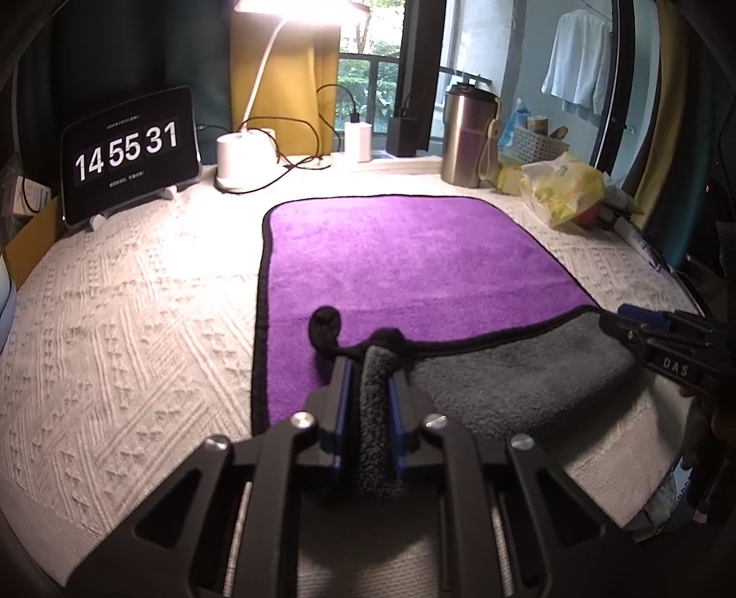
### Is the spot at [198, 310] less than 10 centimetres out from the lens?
no

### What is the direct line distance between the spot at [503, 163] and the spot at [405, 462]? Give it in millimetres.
~476 millimetres

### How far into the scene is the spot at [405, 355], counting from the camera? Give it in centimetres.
~13.6 centimetres

